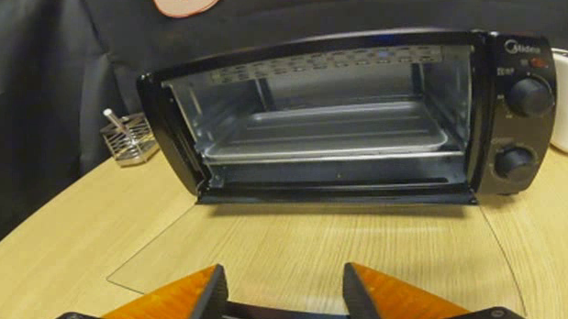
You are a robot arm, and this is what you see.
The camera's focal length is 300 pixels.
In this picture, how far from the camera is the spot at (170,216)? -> 36.2 centimetres
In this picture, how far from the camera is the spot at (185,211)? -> 36.6 centimetres
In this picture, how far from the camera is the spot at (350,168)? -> 27.6 centimetres
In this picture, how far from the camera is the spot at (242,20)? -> 78.6 centimetres
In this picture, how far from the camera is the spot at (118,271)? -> 27.5 centimetres
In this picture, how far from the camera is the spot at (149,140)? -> 58.9 centimetres
